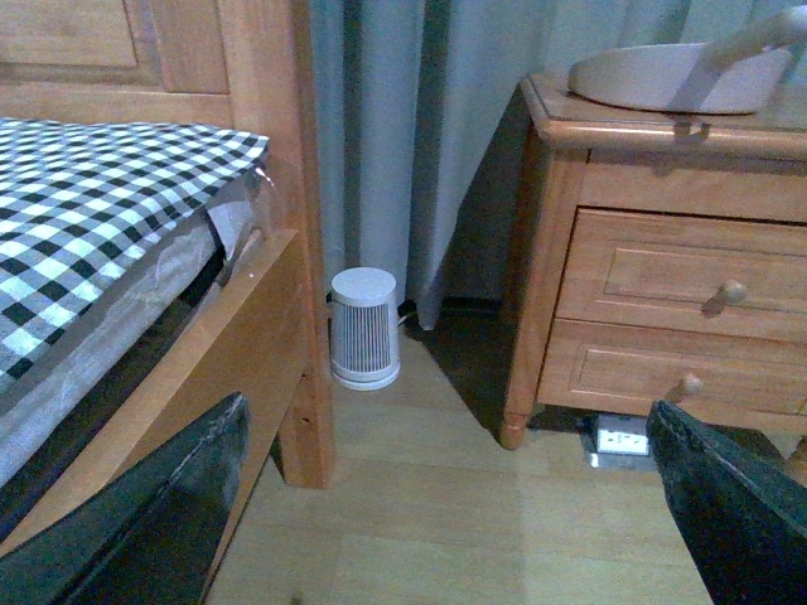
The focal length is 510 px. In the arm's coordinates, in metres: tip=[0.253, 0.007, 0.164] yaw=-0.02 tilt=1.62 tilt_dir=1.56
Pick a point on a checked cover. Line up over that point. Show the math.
Checked cover: pixel (88, 214)
Where the gripper would land: below the image
Gap right in the image ≈ -0.176 m
Gap up in the image ≈ 0.178 m
Image right, in the arm's axes = (cos(yaw), sin(yaw)) = (cos(-0.02), sin(-0.02)) = (1.000, -0.020)
Image up, in the arm's axes = (-sin(yaw), cos(yaw)) = (0.020, 1.000)
Move = gap right * image right + gap up * image up = -0.176 * (1.000, -0.020) + 0.178 * (0.020, 1.000) = (-0.172, 0.182) m
Target = tip + move = (0.253, 0.007) + (-0.172, 0.182) = (0.081, 0.189) m
Length of the move = sqrt((-0.172)^2 + 0.182^2) = 0.250 m
Already lined up (within 0.02 m)? 0.250 >= 0.02, so no
